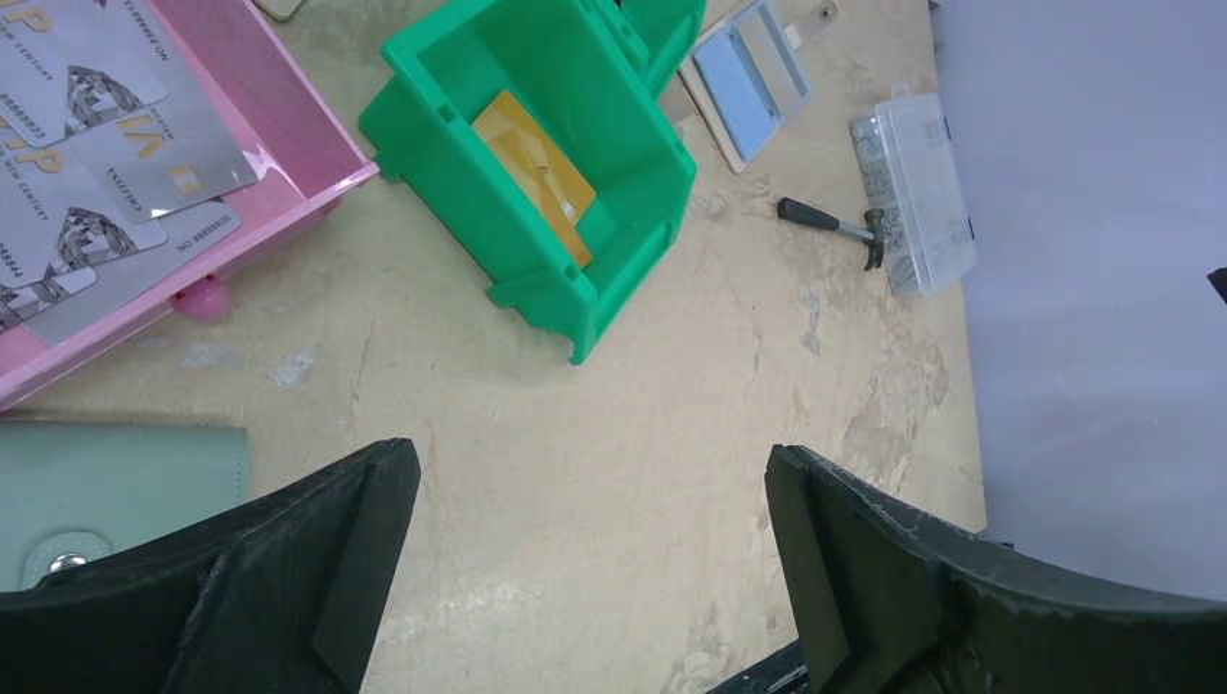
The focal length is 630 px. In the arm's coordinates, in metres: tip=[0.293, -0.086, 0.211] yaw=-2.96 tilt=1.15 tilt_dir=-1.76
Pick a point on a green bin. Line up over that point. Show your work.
Green bin: pixel (538, 49)
Going straight down, the gripper lands at: (346, 454)
Gap right in the picture ≈ 0.073 m
Gap up in the picture ≈ 0.226 m
Picture right, in the arm's axes = (cos(yaw), sin(yaw)) = (cos(-2.96), sin(-2.96)) = (-0.984, -0.181)
Picture up, in the arm's axes = (-sin(yaw), cos(yaw)) = (0.181, -0.984)
Move = gap right * picture right + gap up * picture up = 0.073 * (-0.984, -0.181) + 0.226 * (0.181, -0.984) = (-0.031, -0.236) m
Goal = tip + move = (0.293, -0.086) + (-0.031, -0.236) = (0.262, -0.322) m
Distance to move = sqrt((-0.031)^2 + (-0.236)^2) = 0.238 m
Already lined up (within 0.02 m)? 0.238 >= 0.02, so no
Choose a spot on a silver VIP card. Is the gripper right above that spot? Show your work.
Silver VIP card: pixel (78, 80)
Going straight down, the gripper lands at: (346, 454)
Gap right in the picture ≈ -0.117 m
Gap up in the picture ≈ 0.144 m
Picture right, in the arm's axes = (cos(yaw), sin(yaw)) = (cos(-2.96), sin(-2.96)) = (-0.984, -0.181)
Picture up, in the arm's axes = (-sin(yaw), cos(yaw)) = (0.181, -0.984)
Move = gap right * picture right + gap up * picture up = -0.117 * (-0.984, -0.181) + 0.144 * (0.181, -0.984) = (0.141, -0.121) m
Goal = tip + move = (0.293, -0.086) + (0.141, -0.121) = (0.434, -0.207) m
Distance to move = sqrt(0.141^2 + (-0.121)^2) = 0.186 m
Lined up (within 0.02 m)? 0.186 >= 0.02, so no
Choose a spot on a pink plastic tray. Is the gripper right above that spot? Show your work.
Pink plastic tray: pixel (287, 129)
Going straight down, the gripper lands at: (346, 454)
Gap right in the picture ≈ -0.047 m
Gap up in the picture ≈ 0.137 m
Picture right, in the arm's axes = (cos(yaw), sin(yaw)) = (cos(-2.96), sin(-2.96)) = (-0.984, -0.181)
Picture up, in the arm's axes = (-sin(yaw), cos(yaw)) = (0.181, -0.984)
Move = gap right * picture right + gap up * picture up = -0.047 * (-0.984, -0.181) + 0.137 * (0.181, -0.984) = (0.071, -0.126) m
Goal = tip + move = (0.293, -0.086) + (0.071, -0.126) = (0.364, -0.212) m
Distance to move = sqrt(0.071^2 + (-0.126)^2) = 0.145 m
Lined up (within 0.02 m)? 0.145 >= 0.02, so no
